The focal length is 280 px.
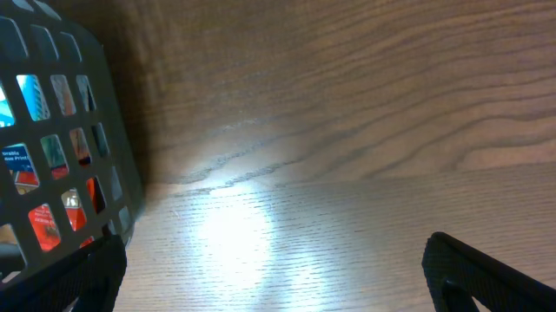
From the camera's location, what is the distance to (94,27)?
242 millimetres

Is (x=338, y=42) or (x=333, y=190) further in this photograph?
(x=333, y=190)

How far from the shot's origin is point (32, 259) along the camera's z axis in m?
0.146

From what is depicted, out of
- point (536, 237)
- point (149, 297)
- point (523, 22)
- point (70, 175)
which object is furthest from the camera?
point (149, 297)

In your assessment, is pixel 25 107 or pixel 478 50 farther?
pixel 478 50

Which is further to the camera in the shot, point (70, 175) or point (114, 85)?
point (114, 85)

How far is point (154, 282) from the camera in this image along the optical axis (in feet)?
1.031

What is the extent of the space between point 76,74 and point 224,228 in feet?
0.593

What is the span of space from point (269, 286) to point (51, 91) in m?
0.256

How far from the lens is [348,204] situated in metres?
0.262

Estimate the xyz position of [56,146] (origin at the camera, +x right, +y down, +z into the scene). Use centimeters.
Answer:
(-14.0, -0.5, 17.8)

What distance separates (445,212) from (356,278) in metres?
0.107

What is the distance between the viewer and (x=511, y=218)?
24.9cm

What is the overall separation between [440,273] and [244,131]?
196 mm

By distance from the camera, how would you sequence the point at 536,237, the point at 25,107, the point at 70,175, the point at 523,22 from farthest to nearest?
the point at 536,237, the point at 523,22, the point at 70,175, the point at 25,107

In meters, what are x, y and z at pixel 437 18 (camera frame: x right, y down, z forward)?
(0.123, -0.103, 0.212)

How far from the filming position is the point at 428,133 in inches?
9.28

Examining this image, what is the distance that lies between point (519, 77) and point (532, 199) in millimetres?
108

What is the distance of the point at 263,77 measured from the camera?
0.238 m

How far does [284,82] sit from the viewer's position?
237 mm

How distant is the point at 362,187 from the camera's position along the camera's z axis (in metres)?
0.256

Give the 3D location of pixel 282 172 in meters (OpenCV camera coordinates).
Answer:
(0.007, 0.017, 0.260)

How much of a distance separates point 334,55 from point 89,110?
19.4cm
